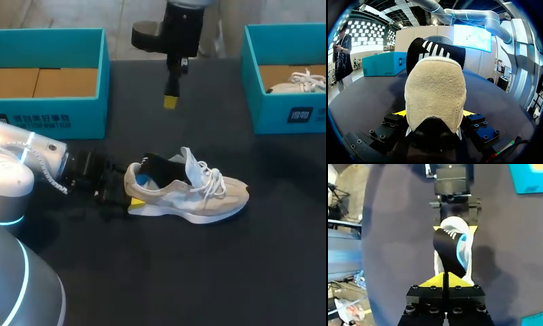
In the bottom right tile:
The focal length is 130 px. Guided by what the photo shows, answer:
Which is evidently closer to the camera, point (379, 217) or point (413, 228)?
point (413, 228)

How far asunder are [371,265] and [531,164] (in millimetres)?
640

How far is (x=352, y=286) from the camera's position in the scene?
68.61 inches

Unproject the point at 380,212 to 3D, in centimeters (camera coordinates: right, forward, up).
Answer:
(-23.2, 48.5, 12.4)

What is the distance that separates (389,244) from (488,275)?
363 millimetres

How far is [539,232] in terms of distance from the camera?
0.29 metres

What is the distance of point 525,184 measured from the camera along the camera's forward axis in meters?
0.24

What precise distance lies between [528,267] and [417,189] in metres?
0.46

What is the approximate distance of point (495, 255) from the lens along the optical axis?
34.0cm

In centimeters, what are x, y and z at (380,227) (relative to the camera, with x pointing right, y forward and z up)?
(-22.5, 48.3, 6.4)

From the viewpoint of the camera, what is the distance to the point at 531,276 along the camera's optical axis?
29.9 cm

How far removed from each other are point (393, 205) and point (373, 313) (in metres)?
0.51

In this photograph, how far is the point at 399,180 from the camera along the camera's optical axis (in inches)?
17.86

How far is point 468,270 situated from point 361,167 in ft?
8.05

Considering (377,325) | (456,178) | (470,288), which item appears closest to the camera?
(470,288)

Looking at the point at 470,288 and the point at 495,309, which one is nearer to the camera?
the point at 470,288

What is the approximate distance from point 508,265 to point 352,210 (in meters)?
2.19

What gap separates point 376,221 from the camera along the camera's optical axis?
1.616ft

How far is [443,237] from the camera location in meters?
0.25

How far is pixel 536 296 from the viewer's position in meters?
0.29

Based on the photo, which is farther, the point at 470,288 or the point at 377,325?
the point at 377,325

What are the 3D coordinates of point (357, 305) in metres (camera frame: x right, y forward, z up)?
(-1.291, 1.651, -1.038)

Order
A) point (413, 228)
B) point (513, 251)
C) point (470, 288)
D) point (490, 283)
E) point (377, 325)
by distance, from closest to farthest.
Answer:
point (470, 288)
point (513, 251)
point (490, 283)
point (413, 228)
point (377, 325)
